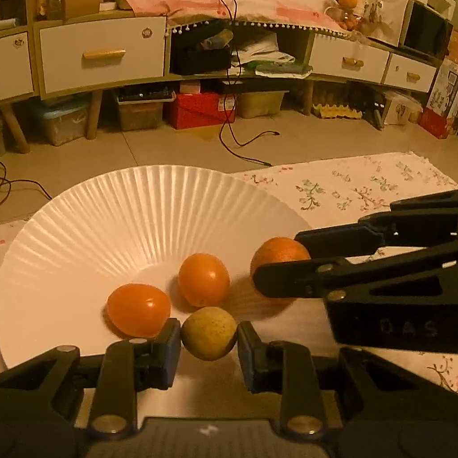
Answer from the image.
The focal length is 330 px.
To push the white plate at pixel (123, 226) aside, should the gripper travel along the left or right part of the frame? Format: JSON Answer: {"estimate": "left"}
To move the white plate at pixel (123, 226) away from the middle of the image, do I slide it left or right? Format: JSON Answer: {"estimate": "left"}
